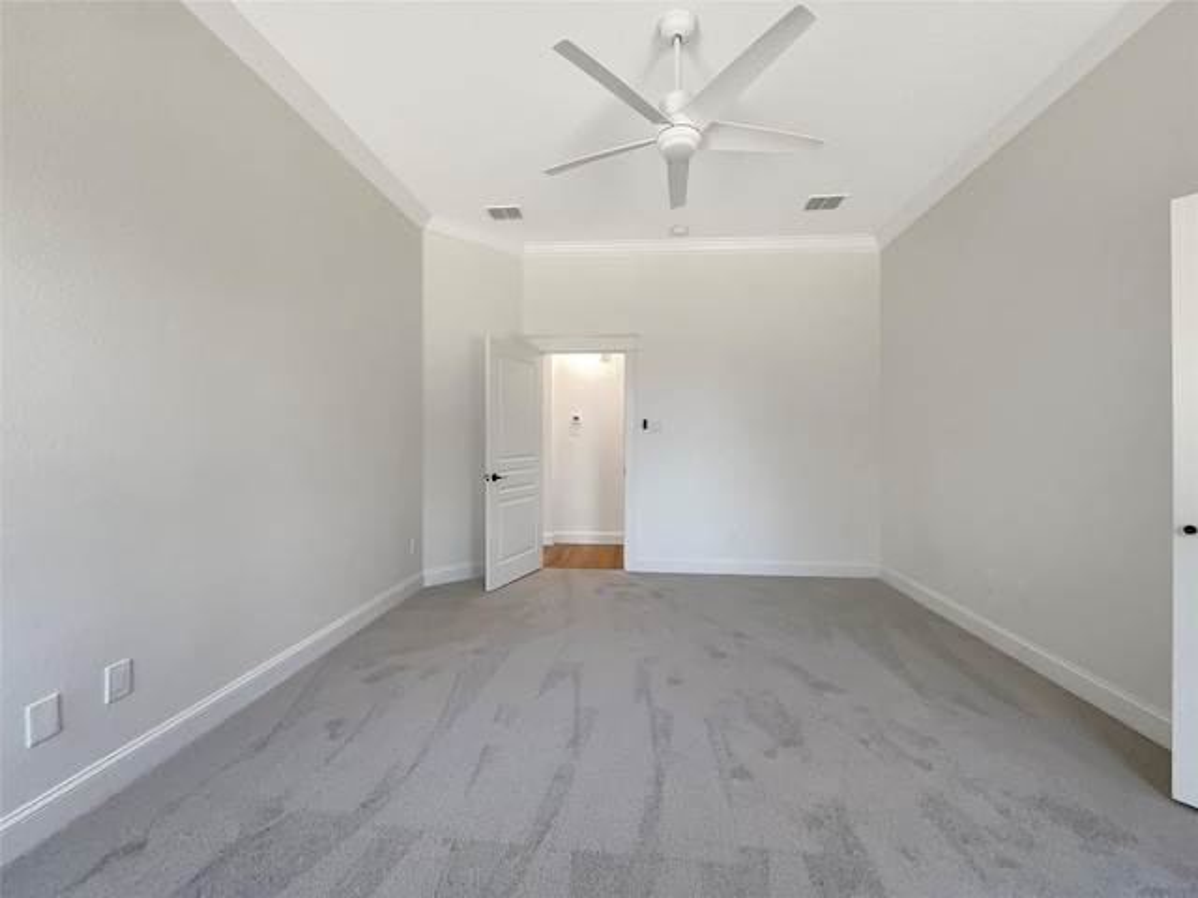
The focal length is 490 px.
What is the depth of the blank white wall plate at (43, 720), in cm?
144.3
